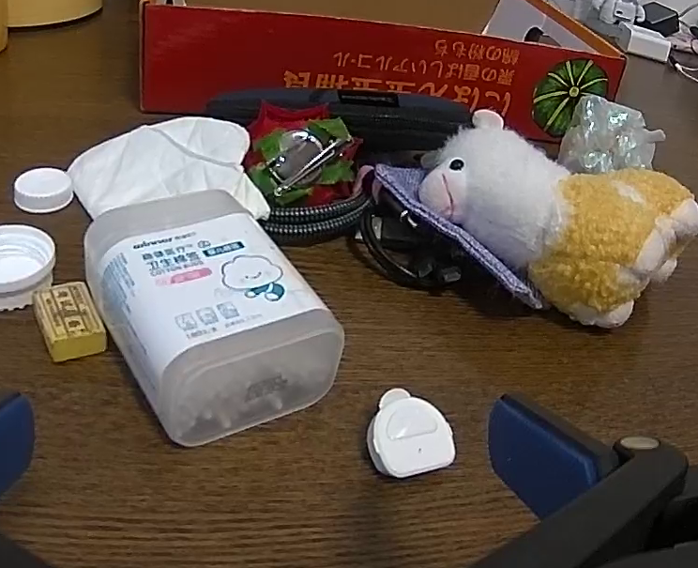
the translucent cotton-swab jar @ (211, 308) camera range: 22 centimetres.
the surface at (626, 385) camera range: 28 centimetres.
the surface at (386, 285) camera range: 31 centimetres.
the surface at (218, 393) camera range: 21 centimetres.
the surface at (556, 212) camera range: 29 centimetres.
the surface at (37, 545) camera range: 18 centimetres.
